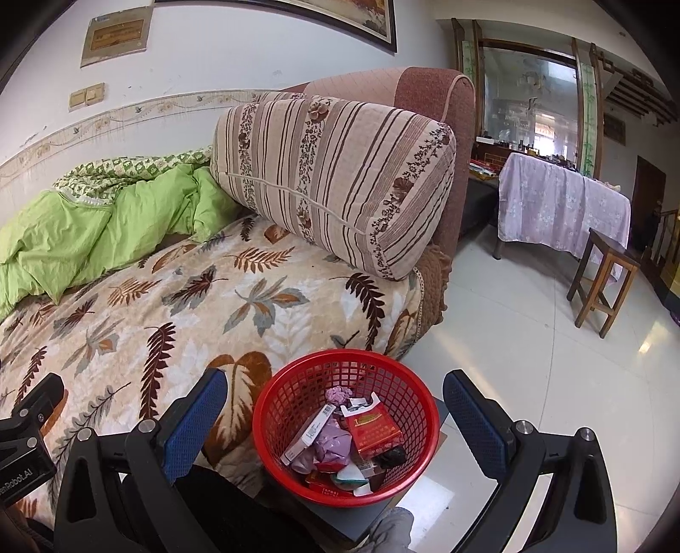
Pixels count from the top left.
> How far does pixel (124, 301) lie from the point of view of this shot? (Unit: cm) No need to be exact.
45cm
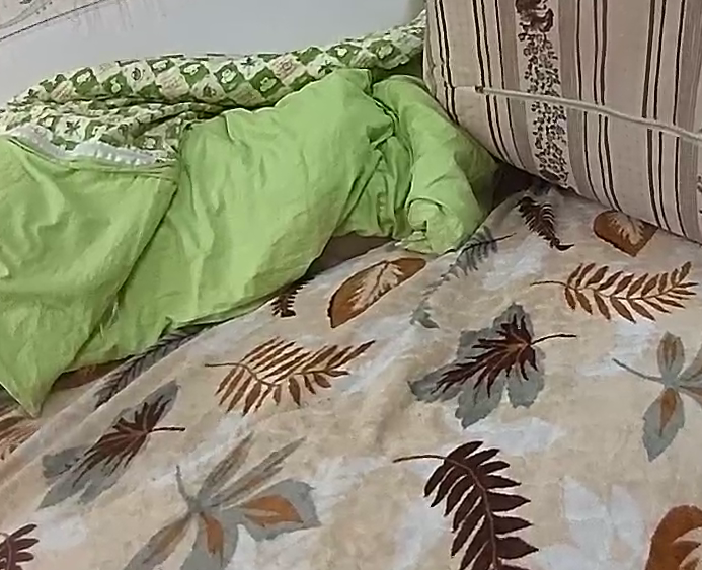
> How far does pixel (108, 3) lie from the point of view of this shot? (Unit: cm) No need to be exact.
95cm
